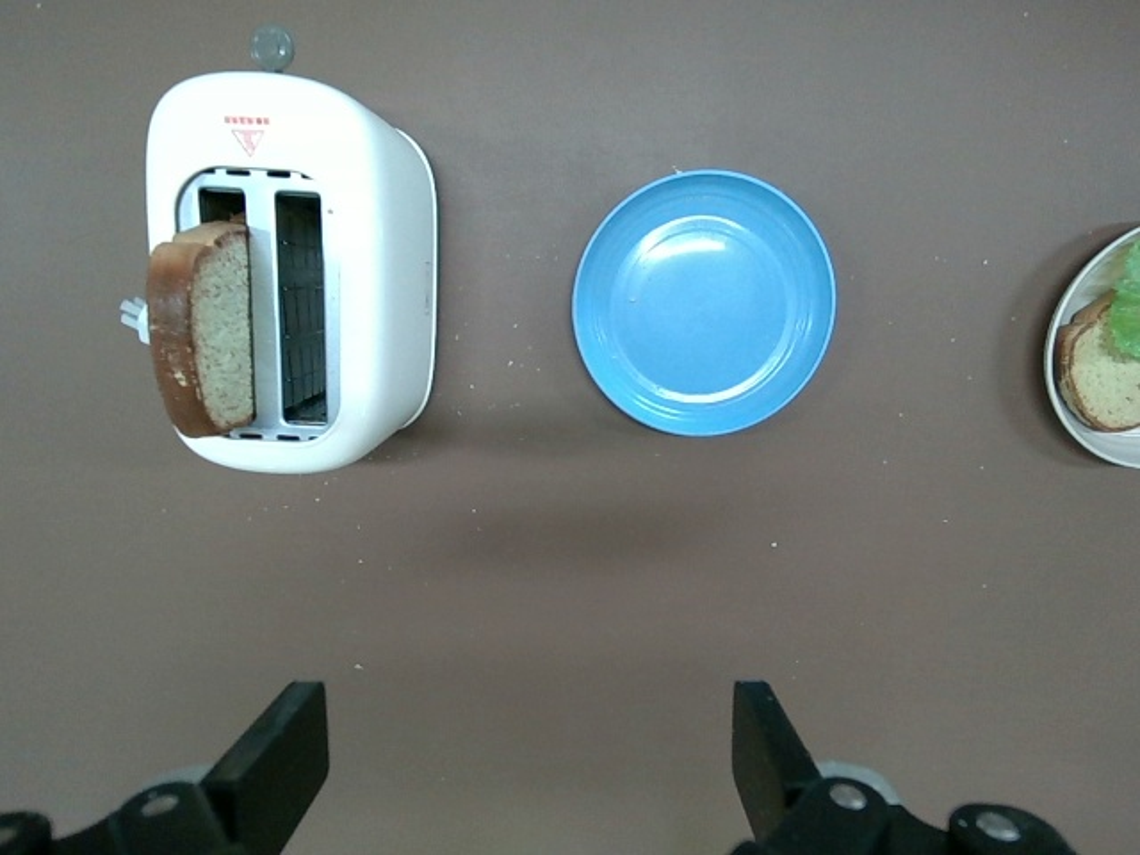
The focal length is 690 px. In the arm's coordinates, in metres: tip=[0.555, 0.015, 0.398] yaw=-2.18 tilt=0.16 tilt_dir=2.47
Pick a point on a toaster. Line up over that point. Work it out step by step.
Toaster: at (366, 268)
Going straight down, the gripper lands at: (567, 388)
Gap right in the image: about -0.105 m
Gap up in the image: about 0.098 m
Image right, in the arm's axes = (cos(yaw), sin(yaw)) = (cos(-2.18), sin(-2.18)) = (-0.572, -0.820)
Image up, in the arm's axes = (-sin(yaw), cos(yaw)) = (0.820, -0.572)
Move = gap right * image right + gap up * image up = -0.105 * (-0.572, -0.820) + 0.098 * (0.820, -0.572) = (0.140, 0.030) m
Target = tip + move = (0.555, 0.015) + (0.140, 0.030) = (0.695, 0.045) m
Length of the move = sqrt(0.140^2 + 0.030^2) = 0.143 m
Lined up before the move (within 0.02 m)? 0.143 >= 0.02, so no
